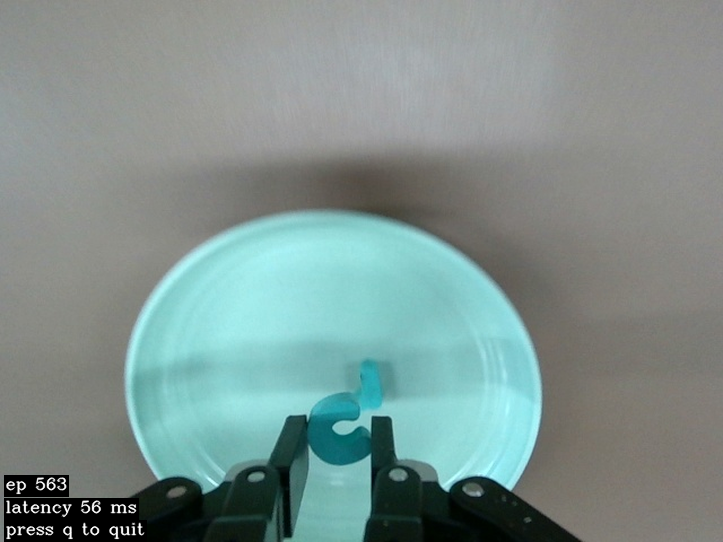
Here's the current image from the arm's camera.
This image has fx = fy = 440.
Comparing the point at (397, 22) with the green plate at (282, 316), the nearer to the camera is the point at (397, 22).
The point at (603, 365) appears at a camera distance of 0.224 metres.
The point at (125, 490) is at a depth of 0.255 metres.
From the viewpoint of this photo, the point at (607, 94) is 0.184 metres away.
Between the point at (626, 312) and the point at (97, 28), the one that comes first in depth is the point at (97, 28).
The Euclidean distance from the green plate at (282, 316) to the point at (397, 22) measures 0.137 metres.
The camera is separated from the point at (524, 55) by 0.180 metres.
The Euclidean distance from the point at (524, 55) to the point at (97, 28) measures 0.178 metres.
